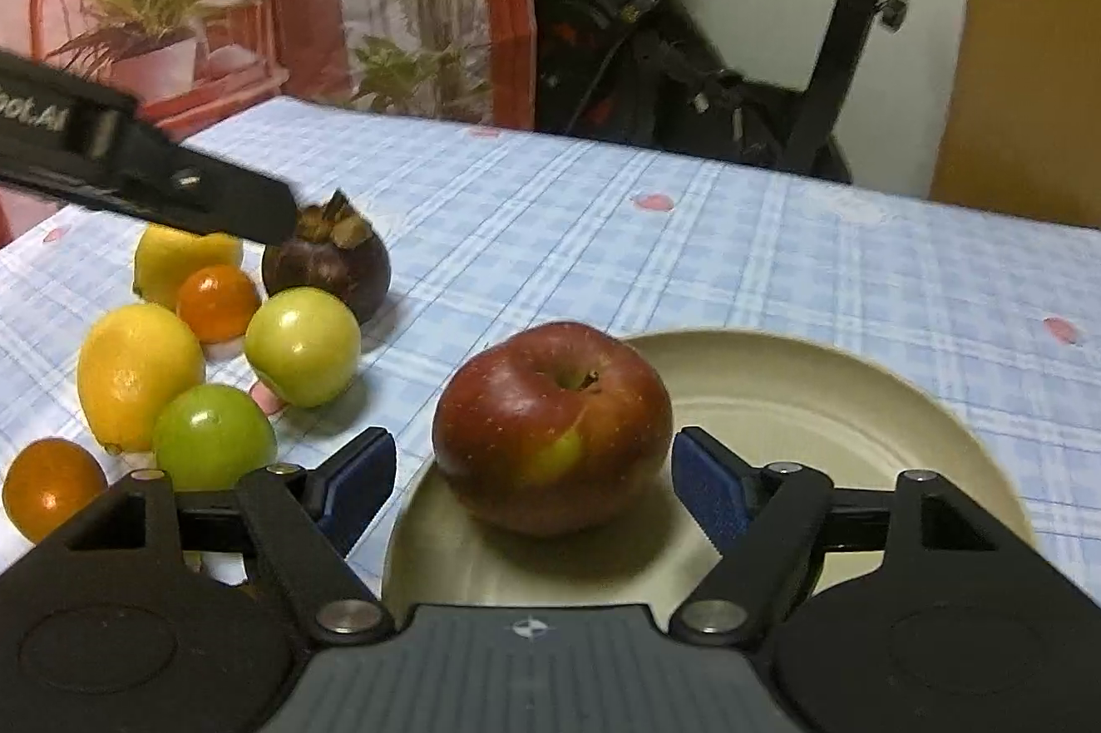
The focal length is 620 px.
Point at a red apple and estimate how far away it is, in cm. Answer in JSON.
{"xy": [554, 425], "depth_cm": 13.6}
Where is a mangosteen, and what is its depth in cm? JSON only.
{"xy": [328, 264], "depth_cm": 25.3}
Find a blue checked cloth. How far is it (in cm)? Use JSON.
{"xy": [782, 267], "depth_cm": 31.4}
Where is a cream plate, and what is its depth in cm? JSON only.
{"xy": [851, 402], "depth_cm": 20.2}
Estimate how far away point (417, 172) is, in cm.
43.4
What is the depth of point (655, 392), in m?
0.15
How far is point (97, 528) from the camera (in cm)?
6.6
